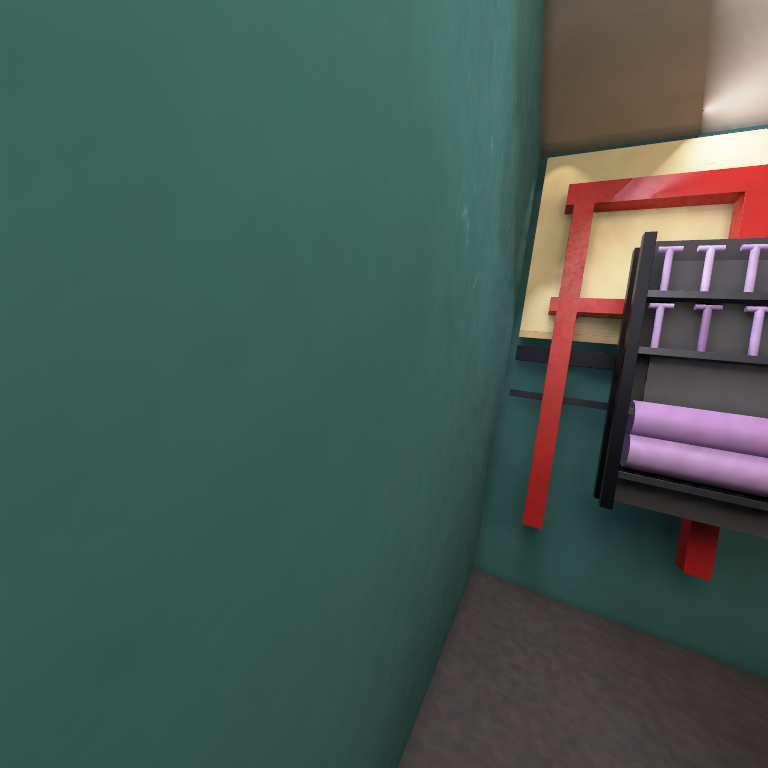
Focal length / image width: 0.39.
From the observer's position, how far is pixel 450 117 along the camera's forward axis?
1.820 feet

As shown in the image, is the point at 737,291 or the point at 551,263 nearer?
the point at 737,291

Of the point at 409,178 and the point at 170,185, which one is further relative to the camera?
the point at 409,178

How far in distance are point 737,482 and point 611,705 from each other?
0.96 metres

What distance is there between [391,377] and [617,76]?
2.05 metres

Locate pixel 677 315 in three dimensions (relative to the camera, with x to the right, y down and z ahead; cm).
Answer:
(123.1, -28.7, 136.9)

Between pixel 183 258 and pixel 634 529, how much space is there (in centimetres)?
229.3

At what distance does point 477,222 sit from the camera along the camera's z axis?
834mm

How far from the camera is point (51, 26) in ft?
0.44

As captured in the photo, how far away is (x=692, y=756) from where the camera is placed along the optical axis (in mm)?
1095

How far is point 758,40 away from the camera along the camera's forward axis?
129.4 cm

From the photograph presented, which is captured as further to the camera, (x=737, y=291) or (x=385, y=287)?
(x=737, y=291)

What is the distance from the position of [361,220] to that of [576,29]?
1830 millimetres

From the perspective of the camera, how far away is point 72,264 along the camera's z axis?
15.0 centimetres

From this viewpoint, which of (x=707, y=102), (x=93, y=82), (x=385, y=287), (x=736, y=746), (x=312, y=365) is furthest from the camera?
(x=707, y=102)

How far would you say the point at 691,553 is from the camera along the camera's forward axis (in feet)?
4.97

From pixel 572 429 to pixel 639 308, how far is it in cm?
78.3

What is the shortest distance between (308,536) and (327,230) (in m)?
0.32

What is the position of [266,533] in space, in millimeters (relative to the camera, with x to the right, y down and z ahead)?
(-106, 135, 294)

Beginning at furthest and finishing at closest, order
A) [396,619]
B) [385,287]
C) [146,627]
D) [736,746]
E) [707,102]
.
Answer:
[707,102] → [736,746] → [396,619] → [385,287] → [146,627]

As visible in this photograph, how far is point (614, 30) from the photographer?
4.390 feet

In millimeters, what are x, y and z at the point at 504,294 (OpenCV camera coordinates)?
(553, -410, 1497)

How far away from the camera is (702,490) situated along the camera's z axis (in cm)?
125.9
